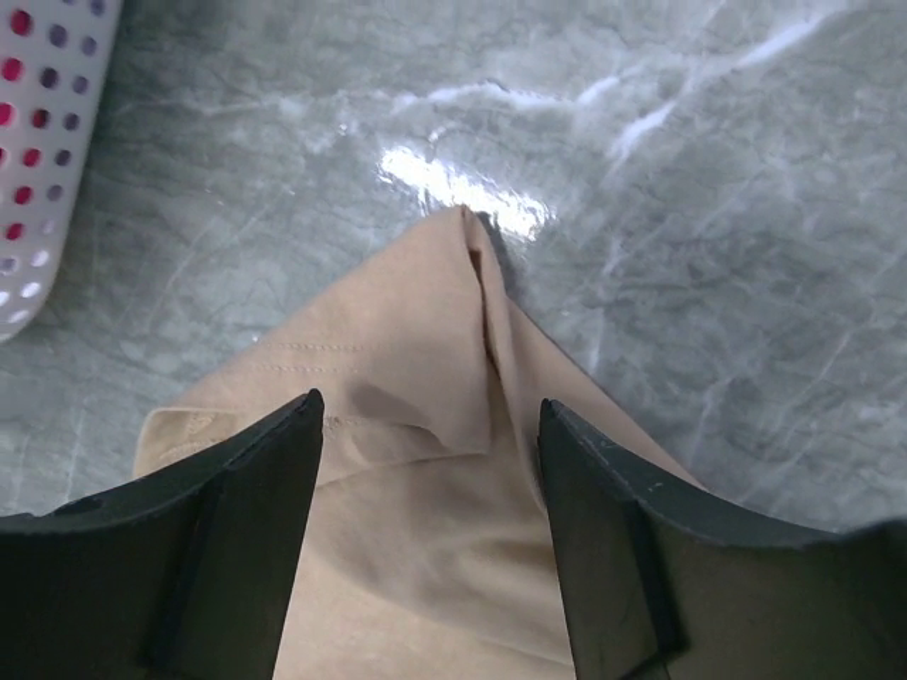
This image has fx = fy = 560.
[request] how far from the cloth at pixel (427, 580) are the gripper tips right now
[reply] Roughly 62 mm.
